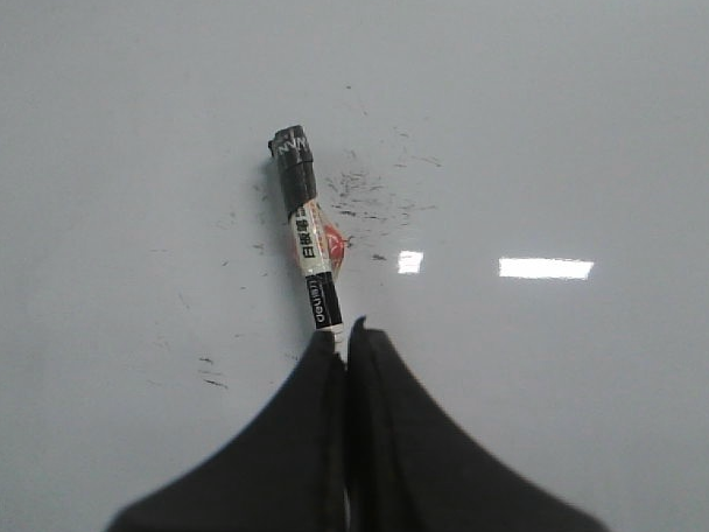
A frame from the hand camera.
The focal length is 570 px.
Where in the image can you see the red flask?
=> This photo doesn't show any red flask.
Where in the image do you see the marker, and how far from the camera (in centimeters)?
=> <313, 237>, 30cm
